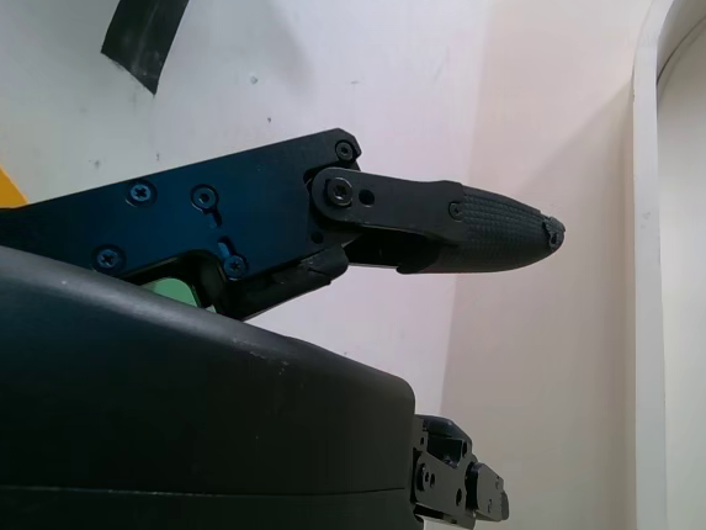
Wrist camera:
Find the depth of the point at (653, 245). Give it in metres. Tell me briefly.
Estimated at 0.697 m.
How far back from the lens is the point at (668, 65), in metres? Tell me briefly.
Around 1.003 m.
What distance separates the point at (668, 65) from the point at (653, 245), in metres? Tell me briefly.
About 0.556 m apart.
